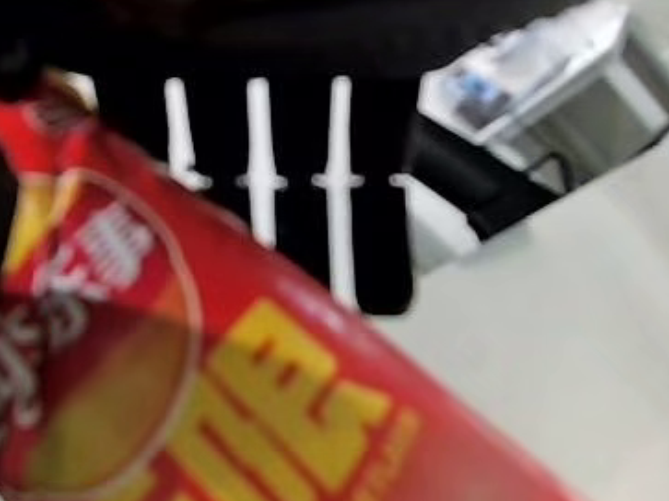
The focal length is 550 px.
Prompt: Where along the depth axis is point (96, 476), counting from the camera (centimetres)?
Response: 8.6 cm

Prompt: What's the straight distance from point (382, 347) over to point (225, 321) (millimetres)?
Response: 26 mm

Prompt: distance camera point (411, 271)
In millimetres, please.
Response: 115 mm

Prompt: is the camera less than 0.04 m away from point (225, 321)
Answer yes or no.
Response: No

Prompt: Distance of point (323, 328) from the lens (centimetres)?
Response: 9.0 cm

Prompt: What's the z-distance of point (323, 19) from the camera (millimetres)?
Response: 59 mm

